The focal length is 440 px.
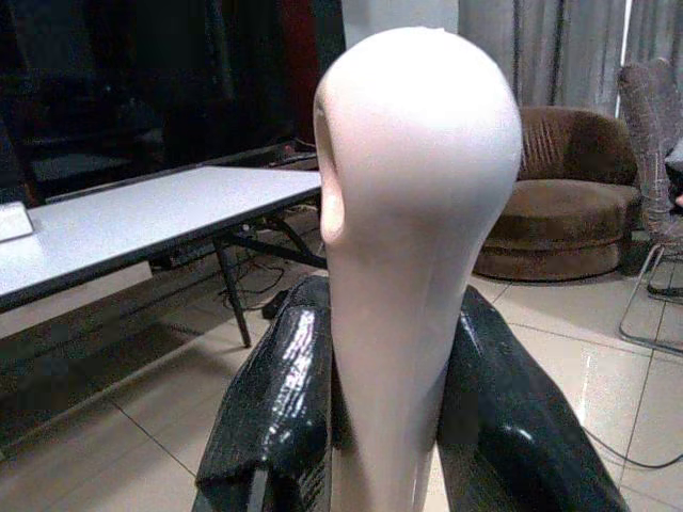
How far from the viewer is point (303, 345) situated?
0.064m

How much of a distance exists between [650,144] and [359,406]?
143.4cm

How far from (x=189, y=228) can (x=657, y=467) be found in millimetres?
1115

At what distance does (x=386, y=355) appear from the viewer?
0.213 ft

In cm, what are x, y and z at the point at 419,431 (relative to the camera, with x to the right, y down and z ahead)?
(1.3, 3.1, 7.6)

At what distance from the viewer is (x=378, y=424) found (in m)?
0.072

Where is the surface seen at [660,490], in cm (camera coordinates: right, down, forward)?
(66.1, 49.6, 91.7)

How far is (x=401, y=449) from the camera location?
0.076 m

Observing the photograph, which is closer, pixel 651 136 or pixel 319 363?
pixel 319 363

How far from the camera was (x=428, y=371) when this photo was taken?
0.222 ft

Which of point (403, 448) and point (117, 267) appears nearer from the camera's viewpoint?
point (403, 448)

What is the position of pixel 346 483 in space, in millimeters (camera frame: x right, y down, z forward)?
(0, 43, 82)

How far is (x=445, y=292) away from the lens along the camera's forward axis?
0.202 ft

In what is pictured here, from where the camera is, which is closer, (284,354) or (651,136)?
(284,354)

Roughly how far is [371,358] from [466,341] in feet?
0.050

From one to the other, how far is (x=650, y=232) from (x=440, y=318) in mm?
1444

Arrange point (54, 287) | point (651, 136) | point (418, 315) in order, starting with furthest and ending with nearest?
point (651, 136) > point (54, 287) > point (418, 315)

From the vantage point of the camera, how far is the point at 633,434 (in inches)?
40.79

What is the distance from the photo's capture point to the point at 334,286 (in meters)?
0.065

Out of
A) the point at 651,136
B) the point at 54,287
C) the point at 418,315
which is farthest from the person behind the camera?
the point at 651,136

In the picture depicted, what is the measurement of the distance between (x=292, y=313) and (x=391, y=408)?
22mm

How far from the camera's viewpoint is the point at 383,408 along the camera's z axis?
0.070m
